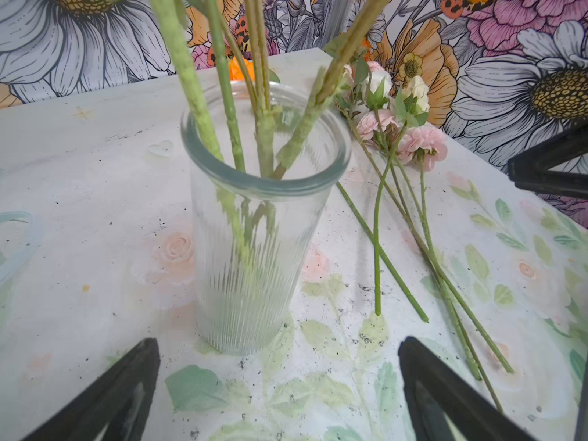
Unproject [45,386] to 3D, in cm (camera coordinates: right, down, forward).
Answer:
(-19.2, 12.0, 18.4)

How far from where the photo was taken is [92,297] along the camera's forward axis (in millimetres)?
224

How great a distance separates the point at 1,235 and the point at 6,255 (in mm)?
27

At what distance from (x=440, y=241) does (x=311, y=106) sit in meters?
0.333

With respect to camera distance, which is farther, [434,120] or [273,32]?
[434,120]

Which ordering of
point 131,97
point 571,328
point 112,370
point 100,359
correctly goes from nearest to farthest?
point 112,370
point 100,359
point 571,328
point 131,97

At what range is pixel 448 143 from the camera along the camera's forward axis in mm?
523

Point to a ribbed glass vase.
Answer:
(252,274)

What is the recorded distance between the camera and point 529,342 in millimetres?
306

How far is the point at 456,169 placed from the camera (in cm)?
47.7

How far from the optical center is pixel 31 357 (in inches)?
7.51

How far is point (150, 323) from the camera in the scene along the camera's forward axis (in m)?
0.224

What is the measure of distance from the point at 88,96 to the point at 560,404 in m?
0.704

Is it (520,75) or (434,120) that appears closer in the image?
(520,75)

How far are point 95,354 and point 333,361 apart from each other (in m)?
0.209

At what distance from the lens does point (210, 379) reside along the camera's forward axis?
21.2 cm

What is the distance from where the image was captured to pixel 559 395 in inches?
10.96

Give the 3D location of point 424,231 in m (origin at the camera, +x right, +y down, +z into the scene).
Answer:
(0.176, 0.013, 0.347)
